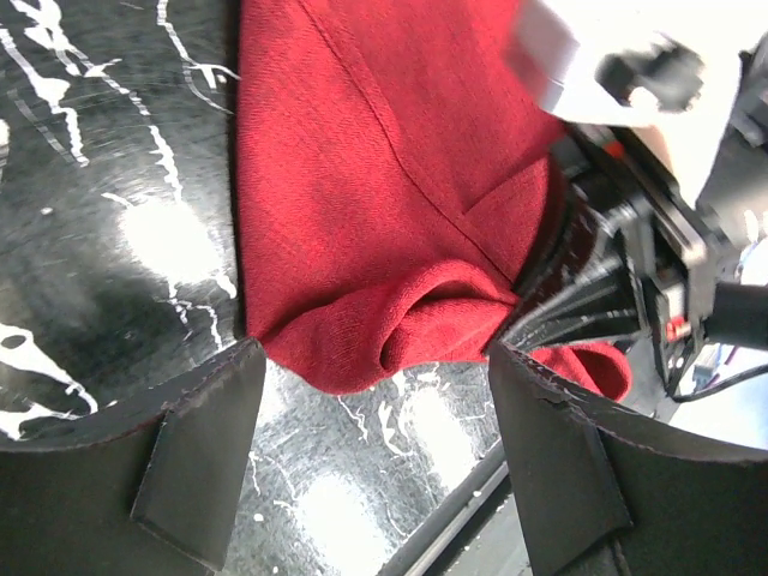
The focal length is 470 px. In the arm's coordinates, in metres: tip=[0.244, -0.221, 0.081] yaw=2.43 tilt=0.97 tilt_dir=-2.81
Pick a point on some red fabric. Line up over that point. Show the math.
Red fabric: at (399, 195)
Where the gripper would land: (299, 330)
Offset right in the image: about 0.057 m
Offset up in the image: about 0.061 m
Image right, in the arm's axes = (cos(yaw), sin(yaw)) = (cos(2.43), sin(2.43)) = (-0.757, 0.653)
Image up, in the arm's axes = (-sin(yaw), cos(yaw)) = (-0.653, -0.757)
Move = offset right * image right + offset up * image up = 0.057 * (-0.757, 0.653) + 0.061 * (-0.653, -0.757) = (-0.083, -0.009) m
New position = tip + move = (0.244, -0.221) + (-0.083, -0.009) = (0.161, -0.230) m
Length of the move = sqrt((-0.083)^2 + (-0.009)^2) = 0.083 m
Already lined up (within 0.02 m)? 0.083 >= 0.02, so no
